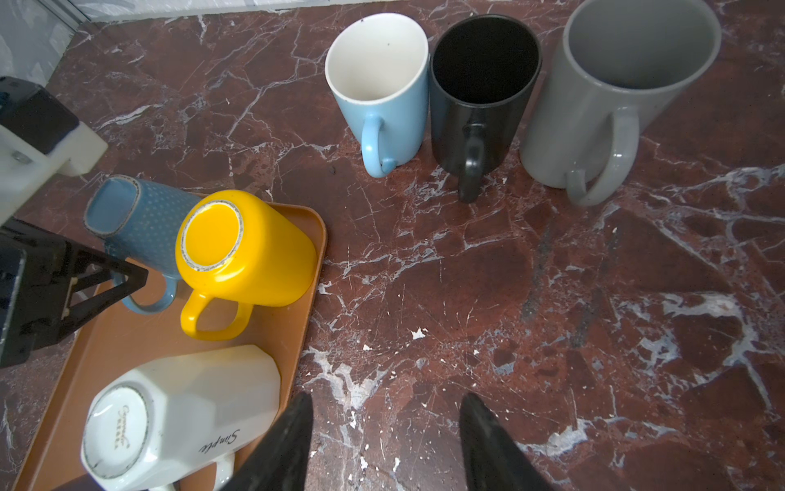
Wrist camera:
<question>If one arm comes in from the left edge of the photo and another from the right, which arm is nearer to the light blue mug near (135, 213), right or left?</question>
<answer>Left</answer>
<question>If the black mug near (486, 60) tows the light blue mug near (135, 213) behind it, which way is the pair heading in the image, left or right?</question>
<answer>Right</answer>
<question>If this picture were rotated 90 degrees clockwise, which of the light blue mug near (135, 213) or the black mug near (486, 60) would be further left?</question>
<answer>The light blue mug</answer>
